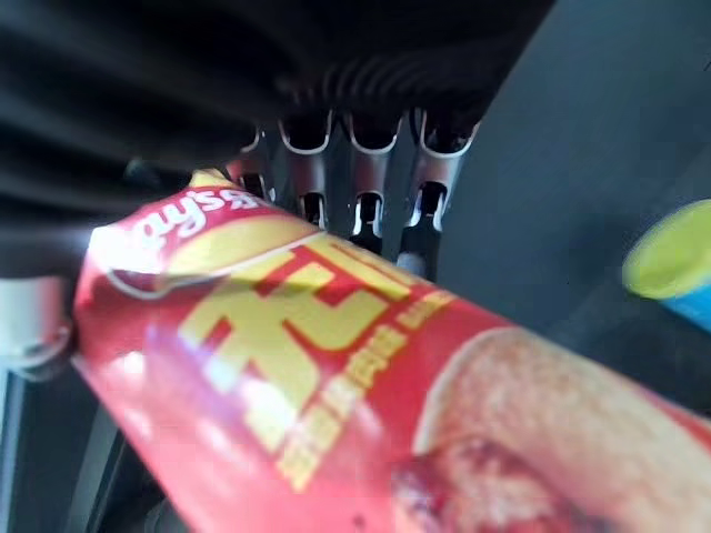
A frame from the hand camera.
Camera-to-spot at pixel (583, 240) range?
346 mm
What depth would a depth sensor at the camera report for the spot at pixel (68, 319)?
77 mm
I want to know how far the spot at pixel (170, 223) is from the camera.
87 mm
